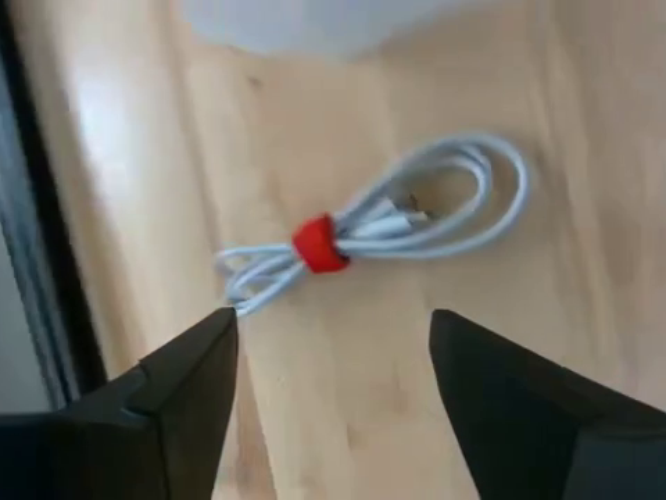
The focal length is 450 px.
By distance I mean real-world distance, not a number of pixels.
Query: Measure pixel [561, 77] to pixel [49, 132], straight line.
Result: 24 cm
Query: How far from the camera would you say pixel [383, 396] is?
Result: 20 cm
Query: Out of pixel [232, 368] and pixel [113, 203], which is closer in?
Result: pixel [232, 368]
Query: What's the z-distance of pixel [303, 317] from the camera?
Result: 20 cm
Query: Please estimate how far pixel [325, 414] lies from pixel [303, 317].
Result: 5 cm
Query: Between pixel [325, 414] and pixel [561, 77], which is further from where the shot was taken?
Result: pixel [325, 414]
